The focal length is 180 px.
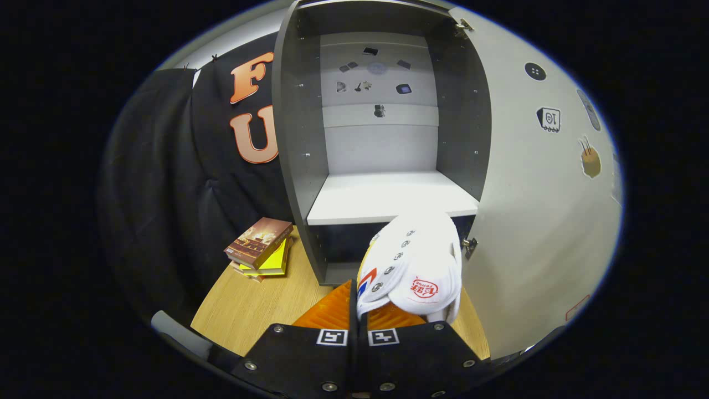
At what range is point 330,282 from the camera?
14.6 cm

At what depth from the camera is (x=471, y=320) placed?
4.77 inches

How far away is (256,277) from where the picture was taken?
178 millimetres

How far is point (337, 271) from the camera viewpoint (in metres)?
0.16

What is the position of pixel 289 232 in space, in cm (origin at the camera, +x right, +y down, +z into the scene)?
(-9.9, 4.2, 24.1)

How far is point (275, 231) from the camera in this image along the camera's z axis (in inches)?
8.82

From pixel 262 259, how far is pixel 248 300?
0.06 meters

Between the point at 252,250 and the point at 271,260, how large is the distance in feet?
0.09

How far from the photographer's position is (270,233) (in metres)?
0.22

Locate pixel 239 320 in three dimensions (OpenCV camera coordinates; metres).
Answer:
(-0.131, 0.141, 0.123)

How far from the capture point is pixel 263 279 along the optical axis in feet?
0.61

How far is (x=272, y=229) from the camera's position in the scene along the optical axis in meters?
0.23

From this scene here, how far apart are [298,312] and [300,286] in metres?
0.04

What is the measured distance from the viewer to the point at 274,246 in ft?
0.68

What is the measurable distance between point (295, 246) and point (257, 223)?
0.07 m

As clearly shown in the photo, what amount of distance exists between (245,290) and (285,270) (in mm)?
64

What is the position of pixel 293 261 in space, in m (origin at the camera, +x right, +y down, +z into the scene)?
(-0.089, 0.083, 0.221)
